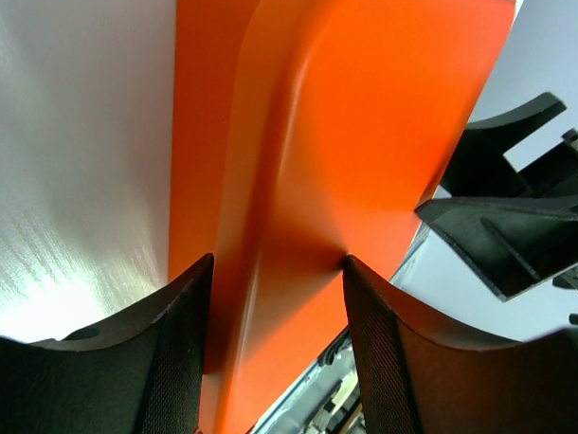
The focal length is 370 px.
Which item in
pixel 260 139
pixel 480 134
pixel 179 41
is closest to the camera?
pixel 260 139

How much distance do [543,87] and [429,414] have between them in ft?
2.151

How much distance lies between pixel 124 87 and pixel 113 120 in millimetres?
11

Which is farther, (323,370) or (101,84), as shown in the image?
(323,370)

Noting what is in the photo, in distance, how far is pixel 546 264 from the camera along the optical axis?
8.50 inches

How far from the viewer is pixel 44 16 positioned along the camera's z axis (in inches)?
3.63

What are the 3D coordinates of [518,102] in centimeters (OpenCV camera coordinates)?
(36.9, -18.3, 59.3)

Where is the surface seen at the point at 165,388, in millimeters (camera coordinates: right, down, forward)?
(-27, 37, 80)

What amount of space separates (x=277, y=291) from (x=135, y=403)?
0.050 m

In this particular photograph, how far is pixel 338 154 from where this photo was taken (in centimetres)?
9.6

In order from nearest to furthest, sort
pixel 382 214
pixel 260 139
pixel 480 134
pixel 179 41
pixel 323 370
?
pixel 260 139 < pixel 179 41 < pixel 382 214 < pixel 480 134 < pixel 323 370

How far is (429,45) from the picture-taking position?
10.9cm

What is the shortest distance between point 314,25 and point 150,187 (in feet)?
0.340

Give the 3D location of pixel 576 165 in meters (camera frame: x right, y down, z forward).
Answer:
(0.202, -0.036, 0.259)

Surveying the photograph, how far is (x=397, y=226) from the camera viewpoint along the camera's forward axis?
7.48 inches

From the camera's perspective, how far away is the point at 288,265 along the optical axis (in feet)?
0.347

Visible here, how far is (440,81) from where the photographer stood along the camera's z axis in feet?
0.432

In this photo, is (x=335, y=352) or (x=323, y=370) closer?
(x=335, y=352)

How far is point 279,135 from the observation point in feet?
0.245

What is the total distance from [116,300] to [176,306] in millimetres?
92

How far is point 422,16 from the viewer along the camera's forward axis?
96 mm

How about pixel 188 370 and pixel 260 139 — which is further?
pixel 188 370
